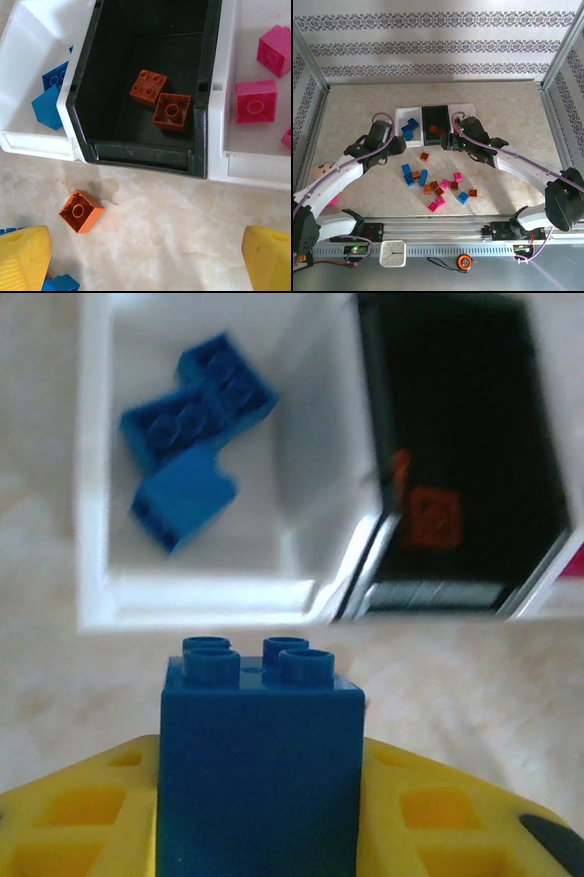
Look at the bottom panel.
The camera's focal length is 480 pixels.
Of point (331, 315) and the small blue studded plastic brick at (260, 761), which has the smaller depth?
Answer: That's the small blue studded plastic brick at (260, 761).
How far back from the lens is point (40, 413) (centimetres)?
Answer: The depth is 23.2 centimetres.
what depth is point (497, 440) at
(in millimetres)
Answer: About 292 millimetres.
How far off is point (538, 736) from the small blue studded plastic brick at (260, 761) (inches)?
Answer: My estimate is 12.4 inches.
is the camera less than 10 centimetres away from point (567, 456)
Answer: No.
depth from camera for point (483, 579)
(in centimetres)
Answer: Estimated at 27.3 centimetres.
